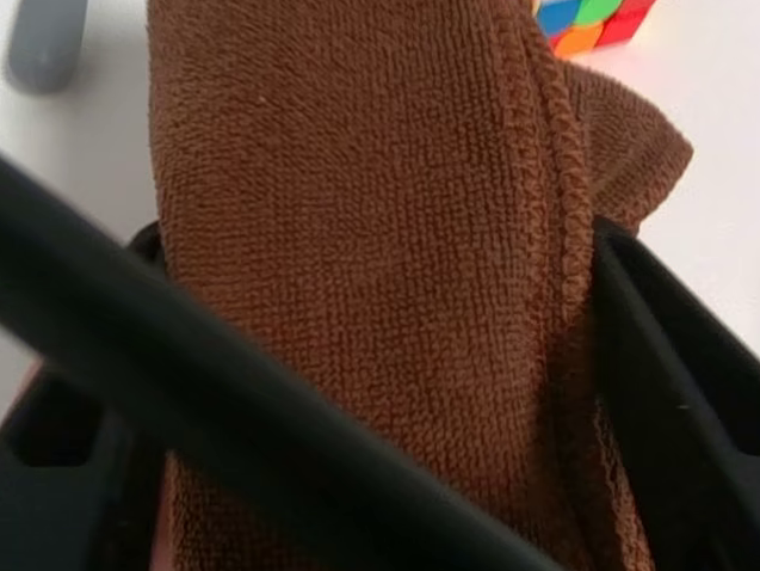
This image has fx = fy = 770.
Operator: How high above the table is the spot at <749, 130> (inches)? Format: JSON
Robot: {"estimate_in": 0}
